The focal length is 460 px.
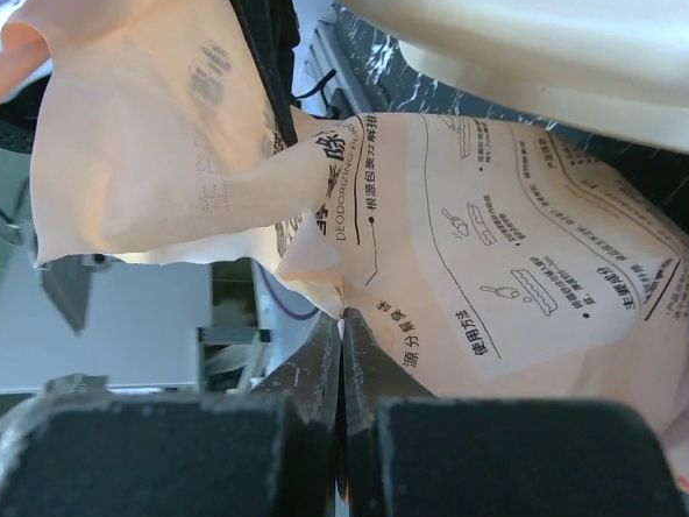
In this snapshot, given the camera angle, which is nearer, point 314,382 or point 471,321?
point 314,382

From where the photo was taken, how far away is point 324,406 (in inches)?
2.84

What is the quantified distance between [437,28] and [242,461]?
186 mm

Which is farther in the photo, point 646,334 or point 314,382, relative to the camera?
point 646,334

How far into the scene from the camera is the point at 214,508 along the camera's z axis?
0.096 feet

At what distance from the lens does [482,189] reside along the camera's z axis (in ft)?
0.63

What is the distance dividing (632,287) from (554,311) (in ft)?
0.10

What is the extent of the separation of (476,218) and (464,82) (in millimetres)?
93

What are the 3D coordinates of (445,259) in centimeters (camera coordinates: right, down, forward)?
(3.7, 0.0, 16.6)

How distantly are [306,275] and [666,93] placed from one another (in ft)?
0.40

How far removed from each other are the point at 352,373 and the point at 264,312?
0.93m

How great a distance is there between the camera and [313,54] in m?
0.78

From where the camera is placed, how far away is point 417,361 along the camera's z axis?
0.460ft

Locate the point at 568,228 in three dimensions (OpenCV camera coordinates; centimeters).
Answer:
(9.2, -1.2, 18.5)

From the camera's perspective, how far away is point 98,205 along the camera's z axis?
117 mm

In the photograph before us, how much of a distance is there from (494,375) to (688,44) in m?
0.11

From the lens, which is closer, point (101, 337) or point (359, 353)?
point (359, 353)

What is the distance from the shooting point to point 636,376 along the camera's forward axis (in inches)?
6.08

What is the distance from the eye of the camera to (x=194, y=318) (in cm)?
263.6

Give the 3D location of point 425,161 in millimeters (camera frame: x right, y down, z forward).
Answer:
(34, -41, 190)

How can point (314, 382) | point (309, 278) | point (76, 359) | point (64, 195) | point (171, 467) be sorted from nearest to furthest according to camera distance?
point (171, 467), point (314, 382), point (64, 195), point (309, 278), point (76, 359)

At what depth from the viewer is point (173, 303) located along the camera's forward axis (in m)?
2.64

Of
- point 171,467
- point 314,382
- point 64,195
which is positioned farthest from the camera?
point 64,195
